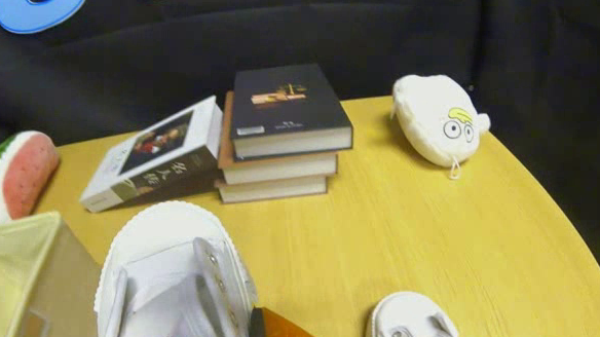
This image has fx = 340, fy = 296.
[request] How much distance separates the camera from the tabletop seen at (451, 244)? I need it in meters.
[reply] Roughly 0.404 meters.
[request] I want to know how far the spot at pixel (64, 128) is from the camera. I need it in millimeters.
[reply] Looks like 762 millimeters.
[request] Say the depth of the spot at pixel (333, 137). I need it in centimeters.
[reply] The depth is 45.7 centimeters.
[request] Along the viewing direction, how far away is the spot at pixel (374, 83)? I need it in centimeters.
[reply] Estimated at 91.4 centimeters.
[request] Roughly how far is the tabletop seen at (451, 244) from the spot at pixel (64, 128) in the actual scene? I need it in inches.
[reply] That's roughly 37.4 inches.
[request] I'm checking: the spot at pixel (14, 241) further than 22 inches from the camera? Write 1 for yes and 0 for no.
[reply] 0
